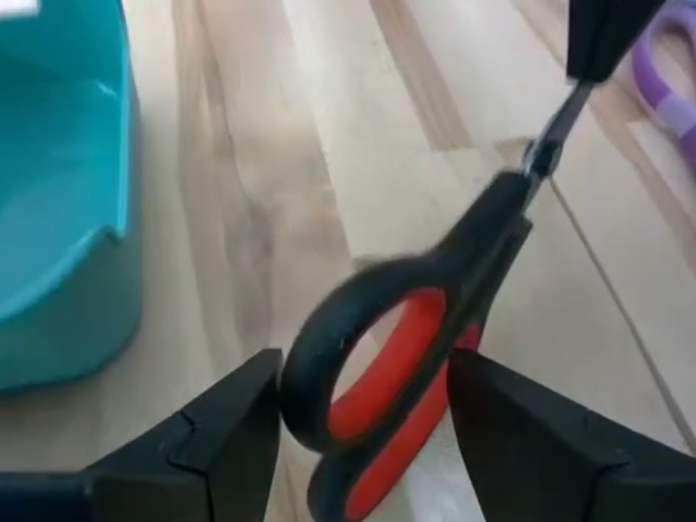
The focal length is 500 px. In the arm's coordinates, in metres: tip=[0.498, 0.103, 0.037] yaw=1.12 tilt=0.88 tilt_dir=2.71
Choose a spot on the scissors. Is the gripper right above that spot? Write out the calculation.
Scissors: pixel (400, 362)
Spot straight below the gripper: (368, 367)
Error right in the image ≈ 0.007 m
Error up in the image ≈ 0.000 m
Image right, in the arm's axes = (cos(yaw), sin(yaw)) = (cos(1.12), sin(1.12)) = (0.436, 0.900)
Image up, in the arm's axes = (-sin(yaw), cos(yaw)) = (-0.900, 0.436)
Move = error right × image right + error up × image up = 0.007 × (0.436, 0.900) + 0.000 × (-0.900, 0.436) = (0.003, 0.006) m
Goal = tip + move = (0.498, 0.103) + (0.003, 0.006) = (0.501, 0.109) m
Distance to move = √(0.003² + 0.006²) = 0.007 m
Lined up (within 0.02 m)? 0.007 < 0.02, so yes
